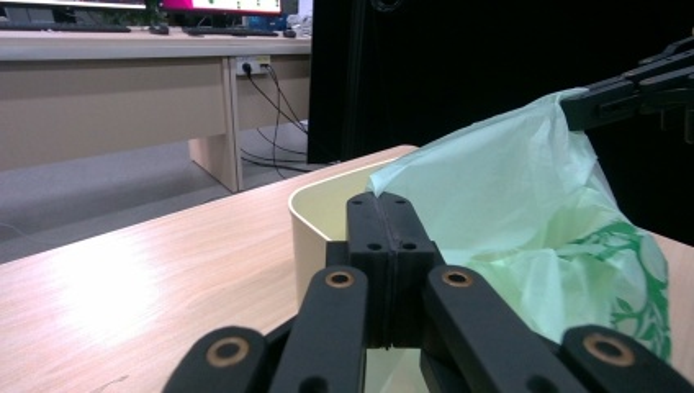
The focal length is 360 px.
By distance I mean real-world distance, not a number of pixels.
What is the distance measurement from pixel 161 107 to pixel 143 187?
0.556 m

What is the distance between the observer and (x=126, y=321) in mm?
297

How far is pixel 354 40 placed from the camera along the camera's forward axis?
147.4cm

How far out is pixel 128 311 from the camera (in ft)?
1.005

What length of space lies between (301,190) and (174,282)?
0.680 ft

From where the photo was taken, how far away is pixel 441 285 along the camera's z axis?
70 mm

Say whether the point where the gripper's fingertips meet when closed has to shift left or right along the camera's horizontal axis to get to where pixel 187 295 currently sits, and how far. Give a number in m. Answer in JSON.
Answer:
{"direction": "left", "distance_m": 0.157}

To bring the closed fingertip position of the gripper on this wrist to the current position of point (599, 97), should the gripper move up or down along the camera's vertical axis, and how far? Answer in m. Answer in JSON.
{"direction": "up", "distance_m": 0.074}

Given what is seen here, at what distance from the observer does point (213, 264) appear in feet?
1.215

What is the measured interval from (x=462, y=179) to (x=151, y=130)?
5.231 feet

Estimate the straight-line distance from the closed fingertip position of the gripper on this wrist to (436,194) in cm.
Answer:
6.8

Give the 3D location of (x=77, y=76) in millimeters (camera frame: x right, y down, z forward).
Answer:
(-951, -429, 1246)

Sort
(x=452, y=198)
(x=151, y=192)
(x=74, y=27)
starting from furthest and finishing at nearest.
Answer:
(x=151, y=192)
(x=74, y=27)
(x=452, y=198)

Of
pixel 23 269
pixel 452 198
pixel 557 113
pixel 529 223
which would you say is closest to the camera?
pixel 452 198

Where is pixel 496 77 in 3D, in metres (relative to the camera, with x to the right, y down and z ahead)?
(0.527, -0.417, 1.234)

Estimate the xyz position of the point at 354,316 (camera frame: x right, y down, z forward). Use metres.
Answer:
(0.001, 0.020, 0.061)

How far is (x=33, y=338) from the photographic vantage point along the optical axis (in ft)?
0.910

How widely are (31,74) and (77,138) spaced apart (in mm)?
247

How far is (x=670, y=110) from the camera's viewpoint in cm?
23.7

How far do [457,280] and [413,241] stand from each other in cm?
1.5

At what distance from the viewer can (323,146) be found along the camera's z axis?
178.2 cm

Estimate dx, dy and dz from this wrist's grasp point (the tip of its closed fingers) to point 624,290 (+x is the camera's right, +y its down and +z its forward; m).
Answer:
(0.105, 0.031, 0.031)

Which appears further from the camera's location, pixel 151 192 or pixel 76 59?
pixel 151 192

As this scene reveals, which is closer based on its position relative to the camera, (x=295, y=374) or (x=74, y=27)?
(x=295, y=374)

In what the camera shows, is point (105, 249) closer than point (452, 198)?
No

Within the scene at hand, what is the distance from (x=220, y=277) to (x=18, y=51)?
1.279 metres

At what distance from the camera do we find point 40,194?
1690 mm
